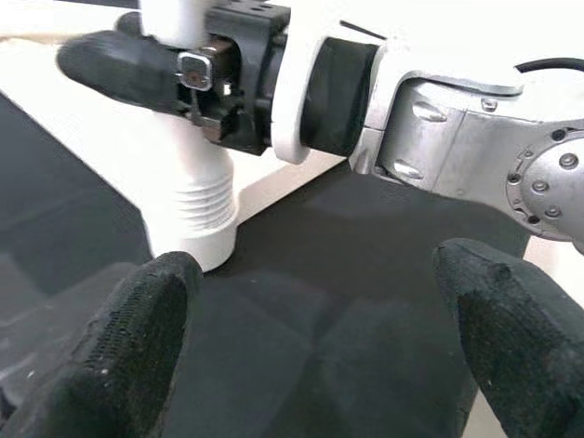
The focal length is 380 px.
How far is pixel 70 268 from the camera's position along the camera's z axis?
20.4 centimetres

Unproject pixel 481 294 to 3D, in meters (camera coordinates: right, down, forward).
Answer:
(0.039, 0.016, 0.077)

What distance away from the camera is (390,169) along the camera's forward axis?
0.471 ft

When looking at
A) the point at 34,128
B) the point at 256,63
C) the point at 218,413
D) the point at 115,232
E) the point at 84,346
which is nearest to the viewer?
the point at 84,346

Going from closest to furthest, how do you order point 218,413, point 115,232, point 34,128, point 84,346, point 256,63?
point 84,346, point 256,63, point 218,413, point 115,232, point 34,128

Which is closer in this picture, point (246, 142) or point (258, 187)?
point (246, 142)

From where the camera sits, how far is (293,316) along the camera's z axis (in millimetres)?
203

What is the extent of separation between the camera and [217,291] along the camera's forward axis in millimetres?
206

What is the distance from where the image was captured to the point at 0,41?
36.1 centimetres

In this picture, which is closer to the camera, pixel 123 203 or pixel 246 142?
pixel 246 142

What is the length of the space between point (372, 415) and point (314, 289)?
2.86 inches

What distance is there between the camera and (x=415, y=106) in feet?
0.422

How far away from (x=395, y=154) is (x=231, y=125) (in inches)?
2.41

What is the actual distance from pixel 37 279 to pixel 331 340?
0.514 ft

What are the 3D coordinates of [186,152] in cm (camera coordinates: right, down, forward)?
(-4.6, -2.9, 16.5)

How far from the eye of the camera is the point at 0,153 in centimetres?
26.5

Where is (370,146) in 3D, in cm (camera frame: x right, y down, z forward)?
(2.8, -2.6, 13.7)

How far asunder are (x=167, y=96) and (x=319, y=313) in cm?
13.6

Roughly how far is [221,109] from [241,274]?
113 millimetres

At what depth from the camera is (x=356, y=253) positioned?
24.8cm

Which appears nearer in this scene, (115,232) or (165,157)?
(165,157)

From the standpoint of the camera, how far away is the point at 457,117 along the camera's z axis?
12.4 centimetres

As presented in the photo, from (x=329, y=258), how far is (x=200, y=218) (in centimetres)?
8.8
